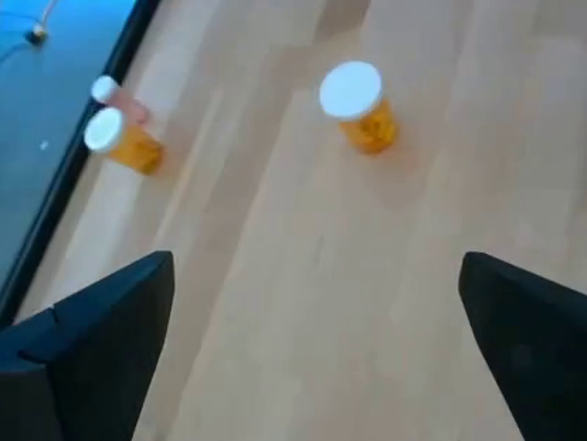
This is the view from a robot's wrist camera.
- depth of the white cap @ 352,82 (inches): 12.7
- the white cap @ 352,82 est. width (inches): 1.7
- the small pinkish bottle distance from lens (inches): 18.1
